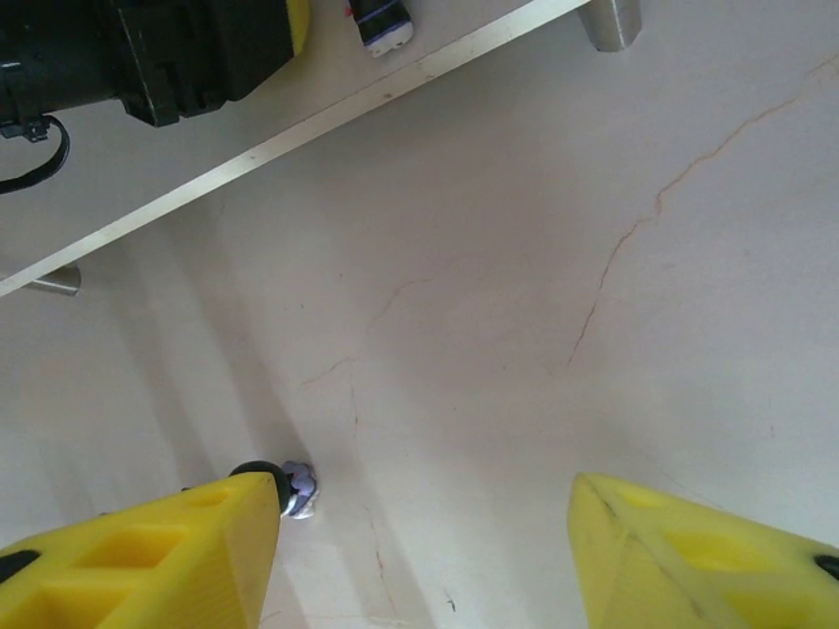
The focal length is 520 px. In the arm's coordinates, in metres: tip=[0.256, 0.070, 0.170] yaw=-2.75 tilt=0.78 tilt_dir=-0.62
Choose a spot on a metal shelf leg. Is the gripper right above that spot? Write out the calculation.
Metal shelf leg: pixel (610, 20)
Spot straight below the gripper: (584, 444)
Offset right in the picture ~ 0.024 m
Offset up in the picture ~ 0.189 m
Picture right, in the arm's axes = (cos(yaw), sin(yaw)) = (cos(-2.75), sin(-2.75)) = (-0.924, -0.382)
Picture up, in the arm's axes = (-sin(yaw), cos(yaw)) = (0.382, -0.924)
Move = offset right * picture right + offset up * picture up = 0.024 * (-0.924, -0.382) + 0.189 * (0.382, -0.924) = (0.050, -0.184) m
Target = tip + move = (0.256, 0.070) + (0.050, -0.184) = (0.306, -0.114) m
Length of the move = sqrt(0.050**2 + (-0.184)**2) = 0.191 m
Lined up (within 0.02 m)? 0.191 >= 0.02, so no
